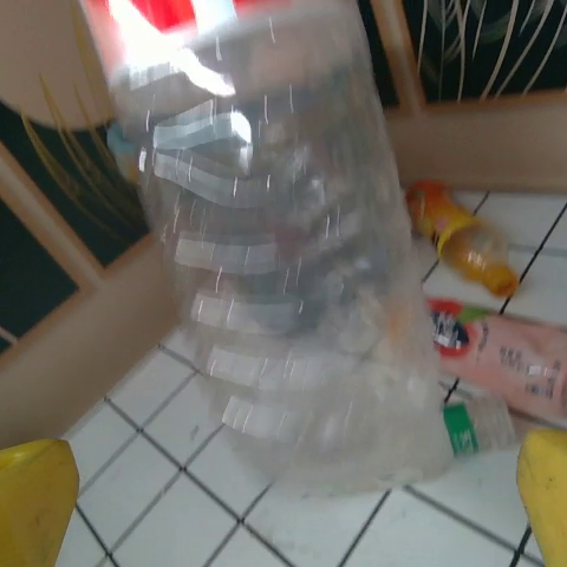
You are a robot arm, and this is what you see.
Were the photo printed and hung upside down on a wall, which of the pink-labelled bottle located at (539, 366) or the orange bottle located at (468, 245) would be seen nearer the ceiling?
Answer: The pink-labelled bottle
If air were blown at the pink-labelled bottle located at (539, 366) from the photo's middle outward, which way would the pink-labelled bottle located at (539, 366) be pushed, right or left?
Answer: Right
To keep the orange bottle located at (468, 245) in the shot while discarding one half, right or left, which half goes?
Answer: Left
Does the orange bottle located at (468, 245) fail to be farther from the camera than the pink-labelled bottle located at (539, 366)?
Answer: No
